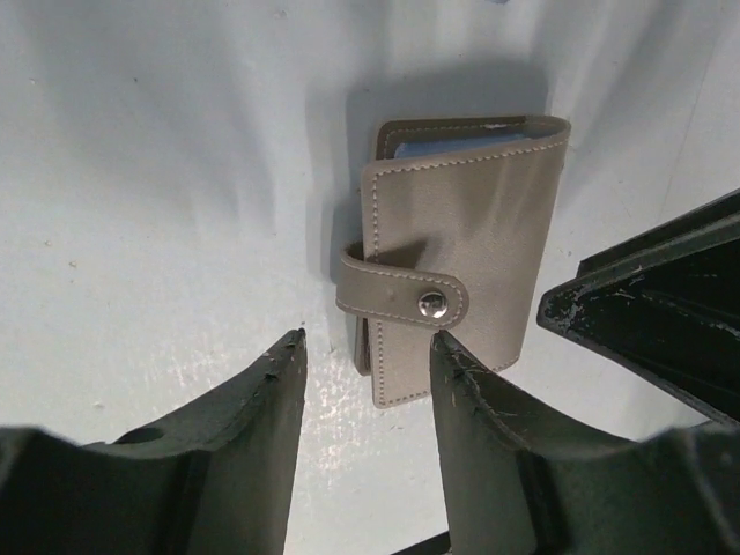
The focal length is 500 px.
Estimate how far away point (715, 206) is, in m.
0.17
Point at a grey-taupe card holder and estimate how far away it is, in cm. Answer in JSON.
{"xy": [438, 272], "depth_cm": 17.6}
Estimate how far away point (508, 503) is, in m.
0.07
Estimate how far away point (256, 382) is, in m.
0.10
